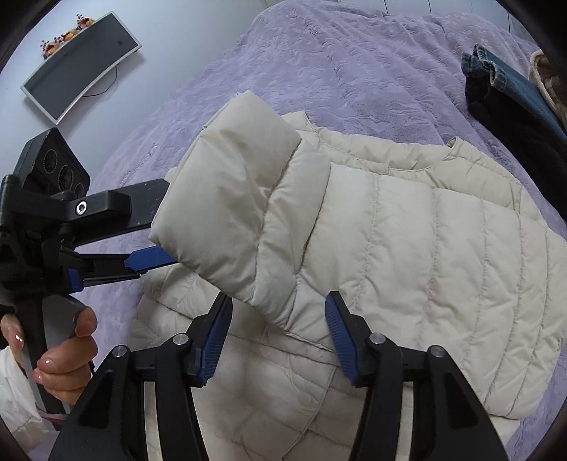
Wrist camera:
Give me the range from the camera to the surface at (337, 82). around 30 cm
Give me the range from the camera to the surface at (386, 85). around 24 cm
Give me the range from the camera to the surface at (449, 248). around 11 cm
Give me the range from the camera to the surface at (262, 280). around 11 cm
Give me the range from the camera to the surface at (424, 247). around 12 cm
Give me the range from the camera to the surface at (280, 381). around 14 cm
